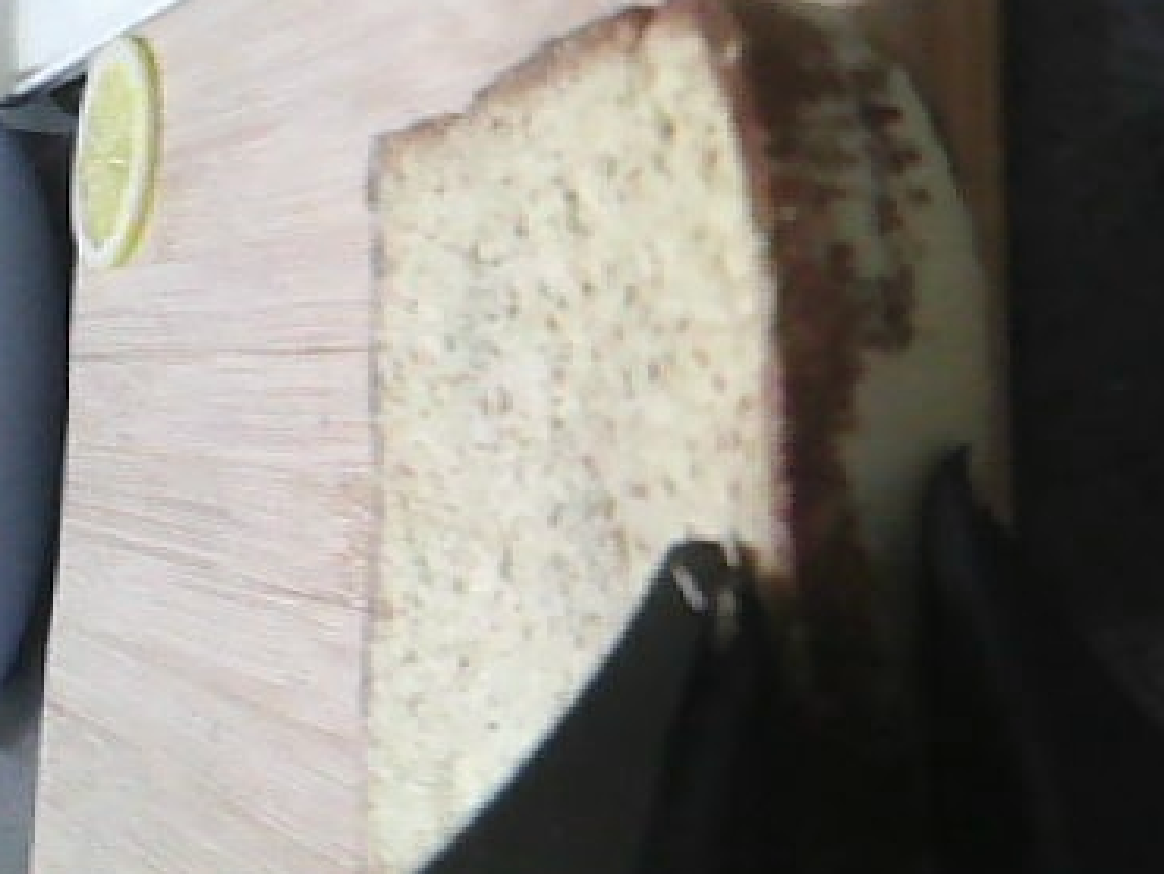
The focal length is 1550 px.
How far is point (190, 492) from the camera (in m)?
0.337
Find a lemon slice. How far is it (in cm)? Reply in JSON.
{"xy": [117, 108], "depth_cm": 39.1}
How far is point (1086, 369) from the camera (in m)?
0.175
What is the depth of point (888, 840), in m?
0.099
